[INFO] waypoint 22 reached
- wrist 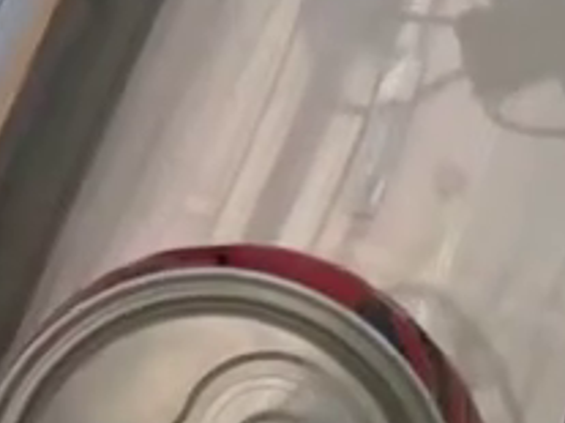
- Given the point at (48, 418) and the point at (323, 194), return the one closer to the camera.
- the point at (48, 418)
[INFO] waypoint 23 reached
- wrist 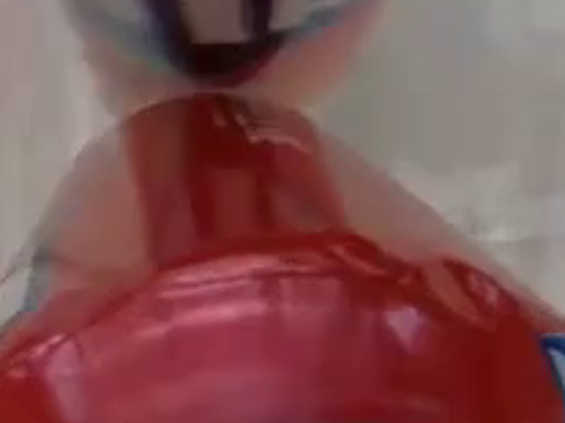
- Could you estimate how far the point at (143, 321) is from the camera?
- approx. 2.6 inches
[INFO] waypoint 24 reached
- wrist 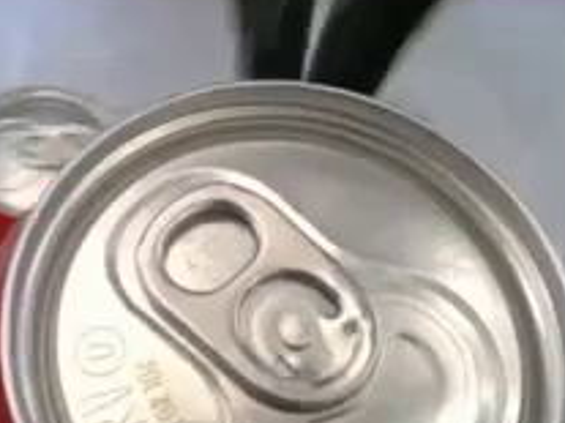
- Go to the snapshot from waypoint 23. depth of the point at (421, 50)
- approx. 8.7 inches
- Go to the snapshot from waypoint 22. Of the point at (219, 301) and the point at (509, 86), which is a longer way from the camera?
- the point at (509, 86)
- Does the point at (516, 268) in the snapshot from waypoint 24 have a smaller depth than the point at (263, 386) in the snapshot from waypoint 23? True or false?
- false
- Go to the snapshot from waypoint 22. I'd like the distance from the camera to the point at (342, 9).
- approx. 9.5 inches
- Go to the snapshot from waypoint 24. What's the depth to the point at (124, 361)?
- approx. 3.1 inches
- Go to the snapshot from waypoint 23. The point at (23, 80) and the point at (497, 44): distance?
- approx. 4.4 inches
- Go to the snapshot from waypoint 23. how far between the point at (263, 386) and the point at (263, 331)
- approx. 0.2 inches
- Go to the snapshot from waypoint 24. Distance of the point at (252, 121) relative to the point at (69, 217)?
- approx. 0.8 inches
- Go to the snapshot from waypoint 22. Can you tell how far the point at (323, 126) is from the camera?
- approx. 9.3 inches
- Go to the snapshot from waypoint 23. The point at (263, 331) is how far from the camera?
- approx. 2.6 inches
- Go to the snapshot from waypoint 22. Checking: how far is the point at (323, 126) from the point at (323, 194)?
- approx. 0.7 inches
